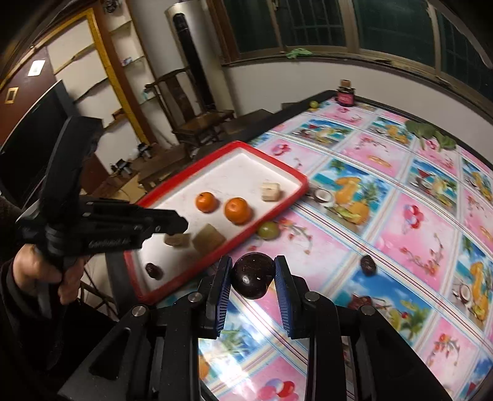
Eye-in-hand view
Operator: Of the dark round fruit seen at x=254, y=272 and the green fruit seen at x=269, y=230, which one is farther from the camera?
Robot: green fruit
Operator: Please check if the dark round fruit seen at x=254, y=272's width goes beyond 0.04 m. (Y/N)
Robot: N
